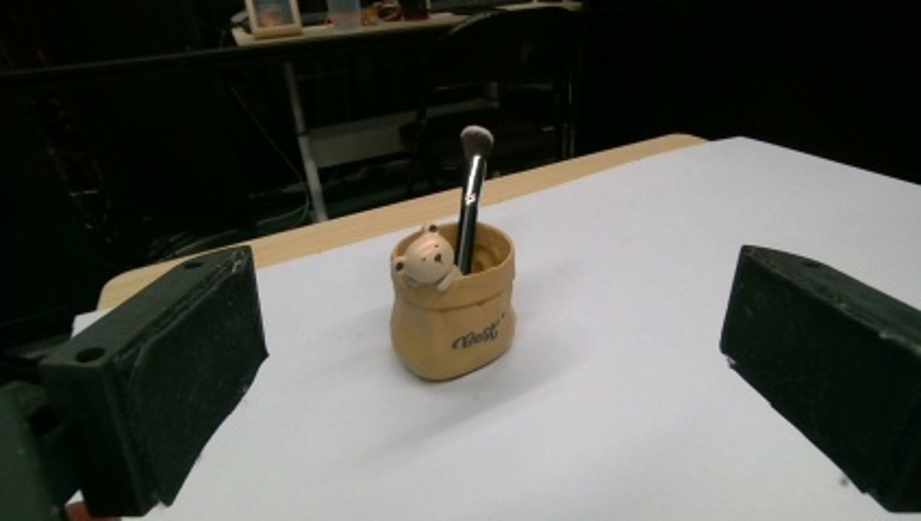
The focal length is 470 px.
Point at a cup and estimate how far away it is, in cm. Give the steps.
Location: (452, 320)
Opposite edges: (395, 303), (510, 300)
Size in pixels = √((510 − 395)² + (303 − 300)²) = 115 px
True size ≈ 7.1 cm
Depth = focal length × true size ÷ size in pixels = 470 × 7.1 ÷ 115 = 29.0 cm
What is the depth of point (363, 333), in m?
0.34
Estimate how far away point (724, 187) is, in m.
0.52
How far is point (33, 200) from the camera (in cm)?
114.9
